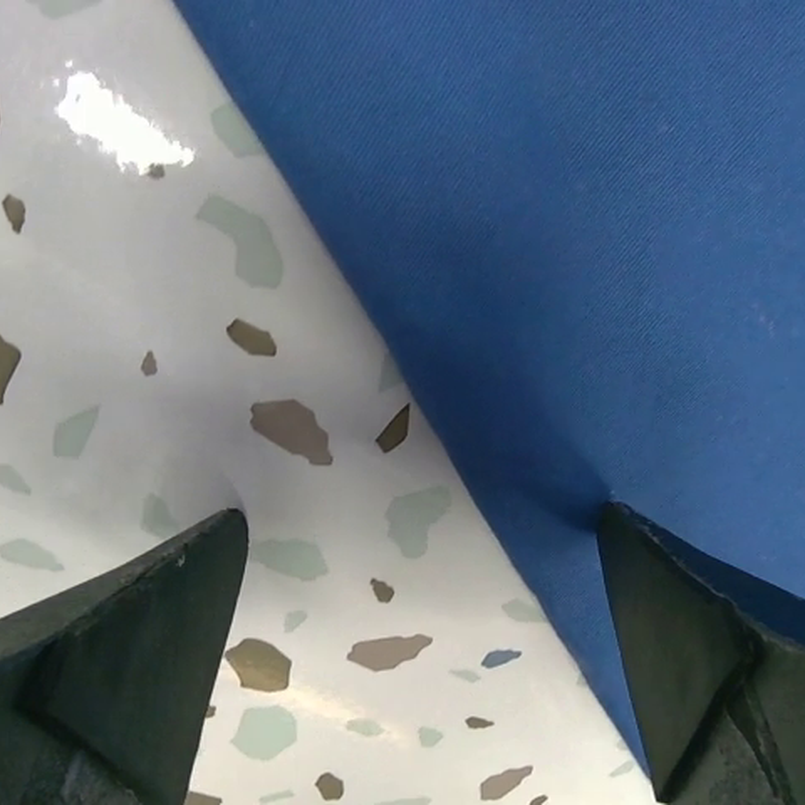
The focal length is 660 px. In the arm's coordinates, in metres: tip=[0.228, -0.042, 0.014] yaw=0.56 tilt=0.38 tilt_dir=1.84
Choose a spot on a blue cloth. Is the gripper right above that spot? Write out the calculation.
Blue cloth: at (658, 244)
Going straight down, the gripper lands at: (420, 498)
Gap right in the image ≈ 0.048 m
Gap up in the image ≈ 0.060 m
Image right, in the arm's axes = (cos(yaw), sin(yaw)) = (cos(0.56), sin(0.56)) = (0.847, 0.531)
Image up, in the arm's axes = (-sin(yaw), cos(yaw)) = (-0.531, 0.847)
Move = gap right * image right + gap up * image up = 0.048 * (0.847, 0.531) + 0.060 * (-0.531, 0.847) = (0.009, 0.076) m
Goal = tip + move = (0.228, -0.042) + (0.009, 0.076) = (0.237, 0.034) m
Distance to move = sqrt(0.009^2 + 0.076^2) = 0.077 m
Lined up (within 0.02 m)? 0.077 >= 0.02, so no
